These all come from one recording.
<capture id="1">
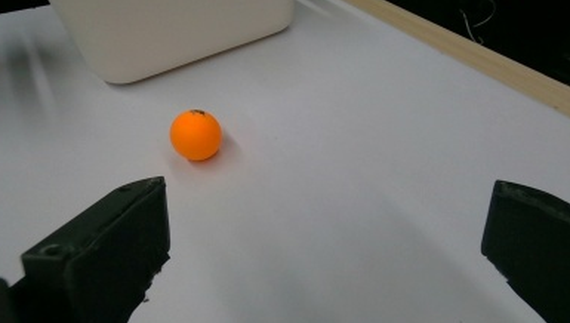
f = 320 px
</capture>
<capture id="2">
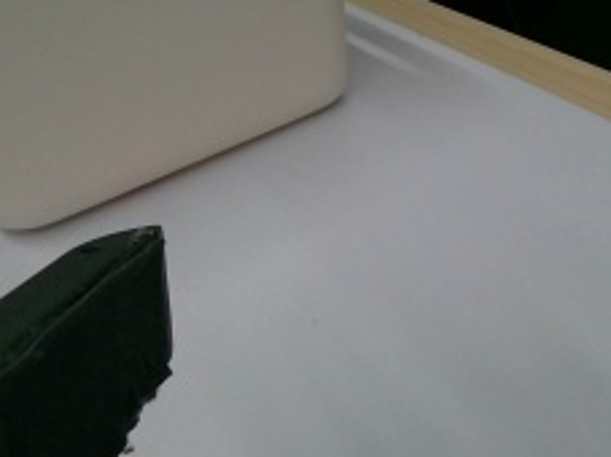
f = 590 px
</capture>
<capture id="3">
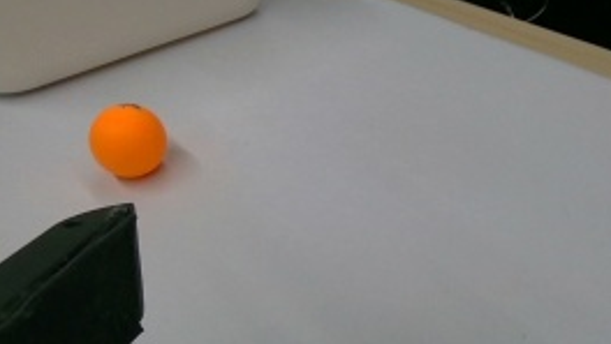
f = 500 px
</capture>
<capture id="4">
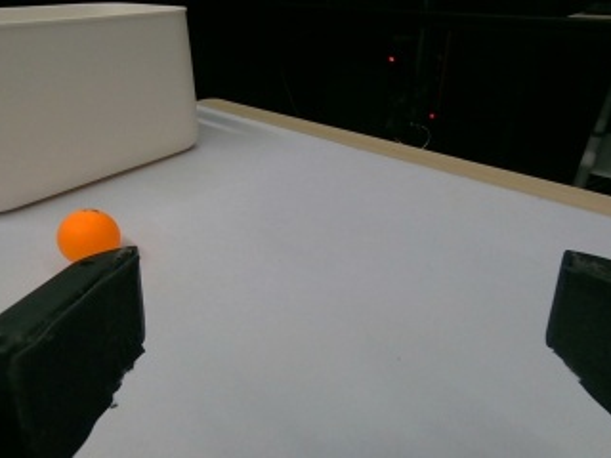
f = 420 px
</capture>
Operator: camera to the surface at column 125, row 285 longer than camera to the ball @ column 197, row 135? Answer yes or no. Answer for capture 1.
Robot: No.
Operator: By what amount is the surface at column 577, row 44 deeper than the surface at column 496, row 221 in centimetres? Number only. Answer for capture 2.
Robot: 105.8
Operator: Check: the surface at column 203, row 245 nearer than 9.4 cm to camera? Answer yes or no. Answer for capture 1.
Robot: No.
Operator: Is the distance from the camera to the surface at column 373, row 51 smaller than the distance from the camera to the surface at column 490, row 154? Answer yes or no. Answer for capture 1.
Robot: No.
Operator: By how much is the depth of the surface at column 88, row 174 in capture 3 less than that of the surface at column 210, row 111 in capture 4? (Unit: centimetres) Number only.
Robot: 32.9
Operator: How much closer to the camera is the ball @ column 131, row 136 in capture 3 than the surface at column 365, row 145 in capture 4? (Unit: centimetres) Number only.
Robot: 27.5
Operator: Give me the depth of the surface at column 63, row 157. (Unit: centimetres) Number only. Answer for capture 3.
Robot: 30.7
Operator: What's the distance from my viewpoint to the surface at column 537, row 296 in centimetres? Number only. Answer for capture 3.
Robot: 21.6
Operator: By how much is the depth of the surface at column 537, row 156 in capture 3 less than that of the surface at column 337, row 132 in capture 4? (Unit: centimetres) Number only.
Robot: 30.1
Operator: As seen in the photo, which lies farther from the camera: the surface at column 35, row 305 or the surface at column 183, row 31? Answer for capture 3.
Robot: surface at column 183, row 31
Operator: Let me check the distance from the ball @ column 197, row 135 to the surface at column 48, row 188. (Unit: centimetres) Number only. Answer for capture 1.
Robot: 12.5
